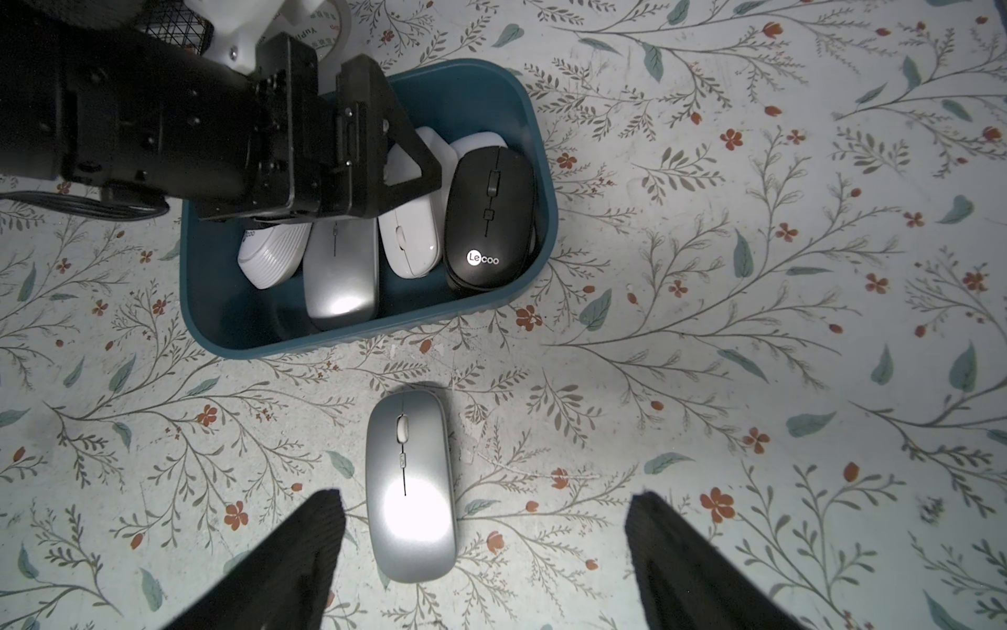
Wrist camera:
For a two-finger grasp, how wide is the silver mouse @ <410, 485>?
5.5 cm

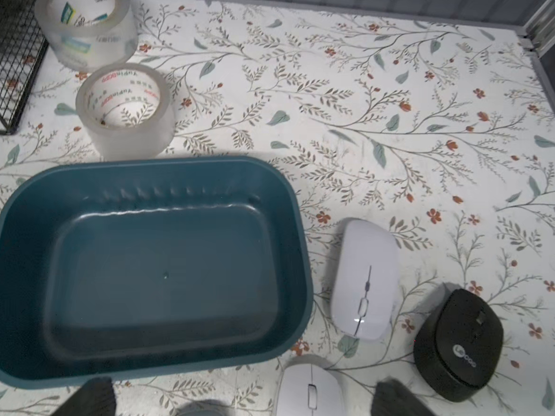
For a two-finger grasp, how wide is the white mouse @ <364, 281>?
6.3 cm

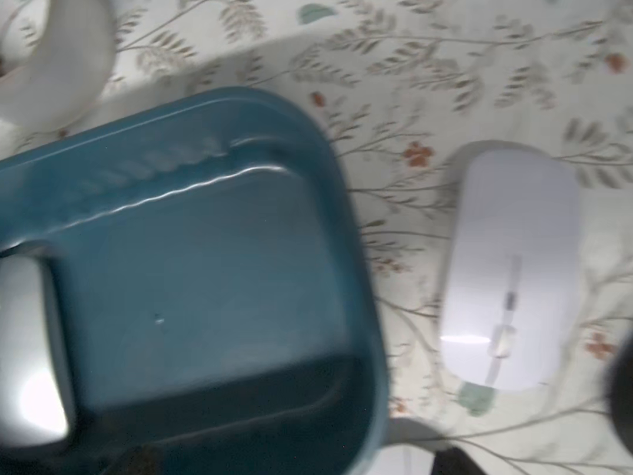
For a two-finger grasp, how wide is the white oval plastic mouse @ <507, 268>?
6.3 cm

